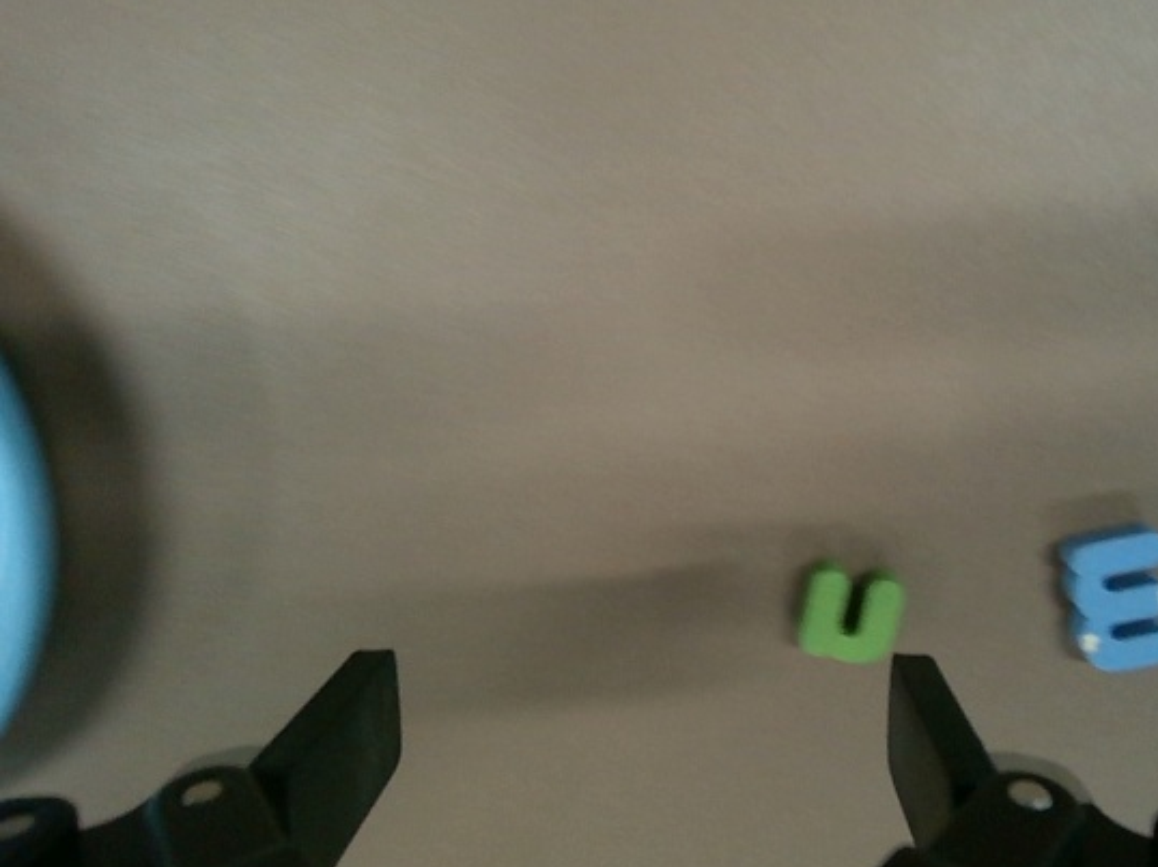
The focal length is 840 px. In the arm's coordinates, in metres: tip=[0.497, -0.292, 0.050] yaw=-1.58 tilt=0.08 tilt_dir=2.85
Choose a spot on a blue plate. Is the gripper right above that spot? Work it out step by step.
Blue plate: at (26, 495)
Going straight down, the gripper lands at: (661, 586)
Offset right in the image ≈ -0.142 m
Offset up in the image ≈ 0.036 m
Image right, in the arm's axes = (cos(yaw), sin(yaw)) = (cos(-1.58), sin(-1.58)) = (-0.009, -1.000)
Image up, in the arm's axes = (-sin(yaw), cos(yaw)) = (1.000, -0.009)
Move = offset right * image right + offset up * image up = -0.142 * (-0.009, -1.000) + 0.036 * (1.000, -0.009) = (0.037, 0.142) m
New position = tip + move = (0.497, -0.292) + (0.037, 0.142) = (0.534, -0.150) m
Distance to move = sqrt(0.037^2 + 0.142^2) = 0.147 m
Lined up (within 0.02 m)? 0.147 >= 0.02, so no
